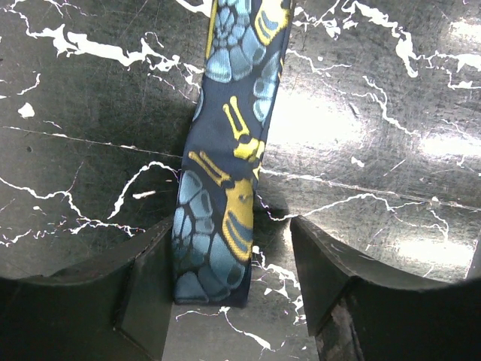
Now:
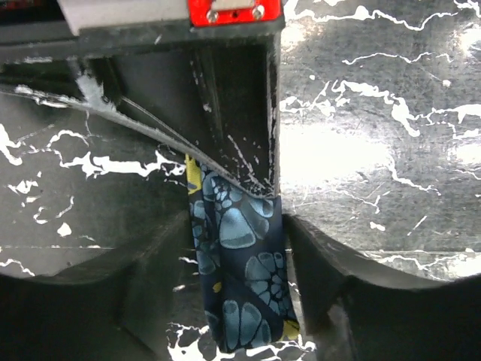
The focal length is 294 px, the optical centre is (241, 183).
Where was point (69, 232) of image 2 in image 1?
[32, 114]
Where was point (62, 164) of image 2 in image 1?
[28, 32]
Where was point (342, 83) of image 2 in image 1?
[353, 4]
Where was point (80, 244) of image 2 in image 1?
[44, 129]
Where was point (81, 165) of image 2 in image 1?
[52, 39]
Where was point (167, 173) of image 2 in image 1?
[152, 67]
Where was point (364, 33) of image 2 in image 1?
out of view
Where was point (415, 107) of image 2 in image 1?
[420, 47]
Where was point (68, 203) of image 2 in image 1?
[33, 80]
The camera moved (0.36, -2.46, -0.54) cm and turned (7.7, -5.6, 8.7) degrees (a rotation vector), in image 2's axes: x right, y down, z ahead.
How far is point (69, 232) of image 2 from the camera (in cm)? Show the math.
Same point in image 1: (32, 114)
Lens distortion: small
Without the rotation = (32, 114) rotated by (-7.7, 5.6, -8.7) degrees = (71, 185)
Shift in y = 185 − 232 = -47 px
Pixels from centre = 185 − 183 = 2 px
Depth = (focal length × move down − pixels from centre × move ahead) ÷ shift = (294 × (-2.46) − 2 × (-0.54)) ÷ (-47) = (-723.24 − (-1.08)) ÷ (-47) = -722.16 ÷ (-47) = 15.4 cm
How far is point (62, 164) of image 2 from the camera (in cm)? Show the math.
Same point in image 1: (28, 32)
Lens distortion: small
Without the rotation = (28, 32) rotated by (-7.7, 5.6, -8.7) degrees = (63, 114)
Shift in y = 114 − 164 = -50 px
Pixels from centre = 114 − 183 = -69 px
Depth = (focal length × move down − pixels from centre × move ahead) ÷ shift = (294 × (-2.46) − (-69) × (-0.54)) ÷ (-50) = (-723.24 − 37.26) ÷ (-50) = -760.5 ÷ (-50) = 15.2 cm
